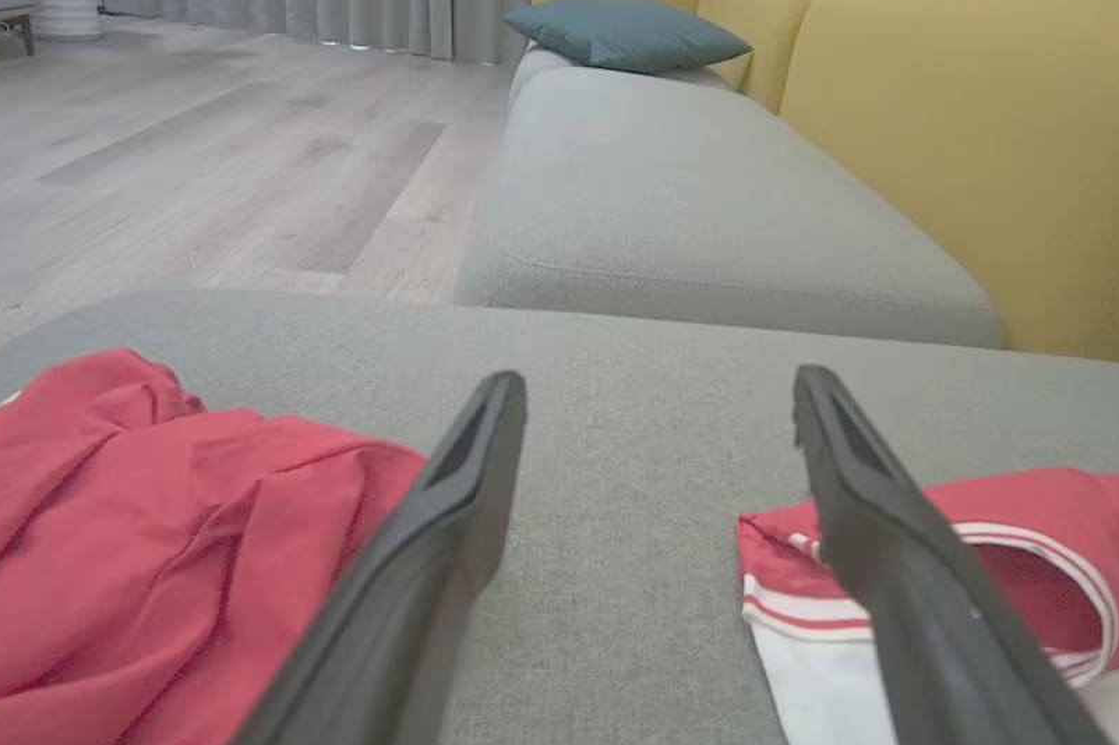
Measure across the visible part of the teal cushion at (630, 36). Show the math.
True span ≈ 53.6 cm
Endpoints: (528, 36), (737, 36)
Span in the image = 737 − 528 = 209 px
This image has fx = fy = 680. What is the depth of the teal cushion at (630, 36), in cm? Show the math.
Distance = focal length × true span ÷ span in the image = 680 × 53.6 ÷ 209 = 174.4 cm
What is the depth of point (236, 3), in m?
3.221
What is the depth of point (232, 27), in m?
3.268
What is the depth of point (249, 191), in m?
1.514
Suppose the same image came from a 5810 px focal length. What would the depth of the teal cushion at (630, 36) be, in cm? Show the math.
Distance = focal length × true span ÷ span in the image = 5810 × 53.6 ÷ 209 = 1490.0 cm
